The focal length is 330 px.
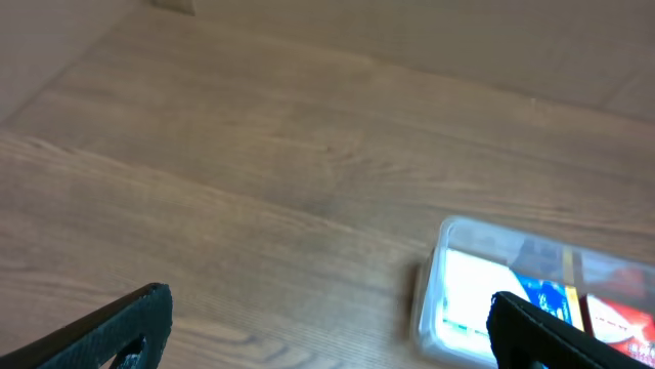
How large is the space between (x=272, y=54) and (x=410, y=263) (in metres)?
0.455

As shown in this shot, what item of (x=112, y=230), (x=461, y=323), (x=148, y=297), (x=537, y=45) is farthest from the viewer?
(x=537, y=45)

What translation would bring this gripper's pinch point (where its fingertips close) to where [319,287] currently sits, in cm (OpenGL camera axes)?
(-1.0, -8.6, -29.7)

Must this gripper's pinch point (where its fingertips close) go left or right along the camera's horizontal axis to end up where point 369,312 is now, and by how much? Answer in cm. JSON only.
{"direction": "right", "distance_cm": 4.8}

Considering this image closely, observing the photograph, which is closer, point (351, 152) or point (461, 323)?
point (461, 323)

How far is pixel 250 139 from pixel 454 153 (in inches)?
12.69

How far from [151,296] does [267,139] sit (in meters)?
0.438

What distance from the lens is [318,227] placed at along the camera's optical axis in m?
0.436

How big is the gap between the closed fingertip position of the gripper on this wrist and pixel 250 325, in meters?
0.304

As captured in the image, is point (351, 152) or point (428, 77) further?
point (428, 77)

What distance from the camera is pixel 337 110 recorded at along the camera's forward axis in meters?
0.560

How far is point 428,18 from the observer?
22.21 inches

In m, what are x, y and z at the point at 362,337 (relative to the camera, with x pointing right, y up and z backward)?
(0.037, -0.167, -0.365)

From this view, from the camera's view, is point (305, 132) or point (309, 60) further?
point (309, 60)

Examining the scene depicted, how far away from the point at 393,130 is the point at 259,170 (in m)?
0.227

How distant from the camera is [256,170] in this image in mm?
476

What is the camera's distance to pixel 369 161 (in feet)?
1.656

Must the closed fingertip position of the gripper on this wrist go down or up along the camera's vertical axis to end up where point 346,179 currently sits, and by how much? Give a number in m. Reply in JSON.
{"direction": "up", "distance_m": 0.042}

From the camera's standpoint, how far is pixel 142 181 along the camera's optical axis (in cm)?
45.0

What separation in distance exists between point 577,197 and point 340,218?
37.1 cm

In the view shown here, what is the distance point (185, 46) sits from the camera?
620 mm

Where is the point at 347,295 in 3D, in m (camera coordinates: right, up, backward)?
(0.022, -0.128, -0.389)

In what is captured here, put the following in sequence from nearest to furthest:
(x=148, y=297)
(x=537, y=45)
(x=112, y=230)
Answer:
1. (x=148, y=297)
2. (x=112, y=230)
3. (x=537, y=45)

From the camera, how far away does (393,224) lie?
0.448 meters

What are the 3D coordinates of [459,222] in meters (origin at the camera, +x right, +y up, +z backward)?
(0.135, -0.038, -0.344)

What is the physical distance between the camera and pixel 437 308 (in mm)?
314
